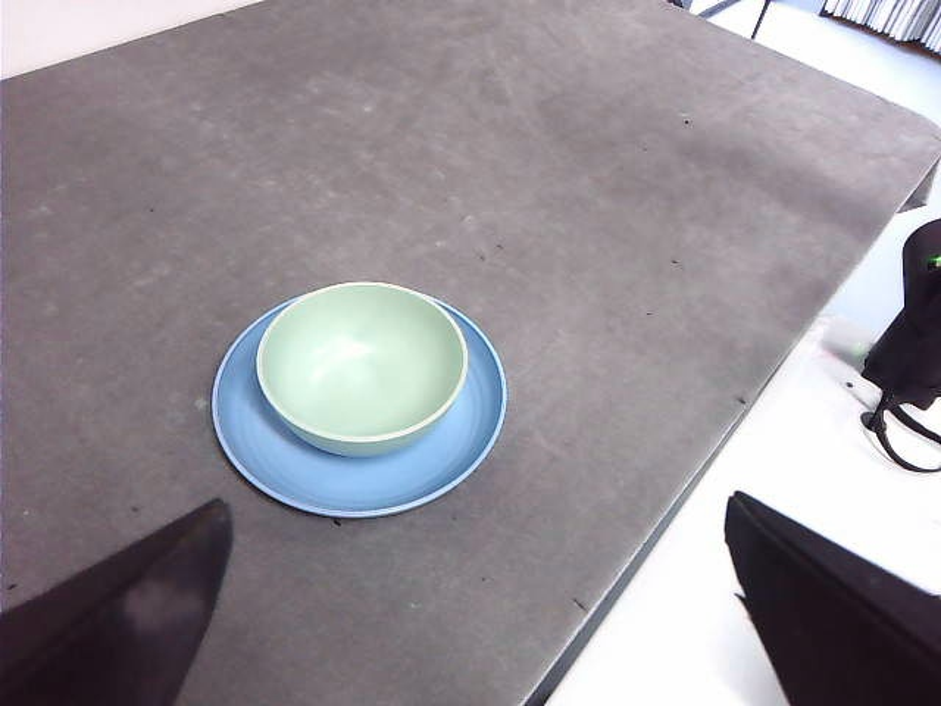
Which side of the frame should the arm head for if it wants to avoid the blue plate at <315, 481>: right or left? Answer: right
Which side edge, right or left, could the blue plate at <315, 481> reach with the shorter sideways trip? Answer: left
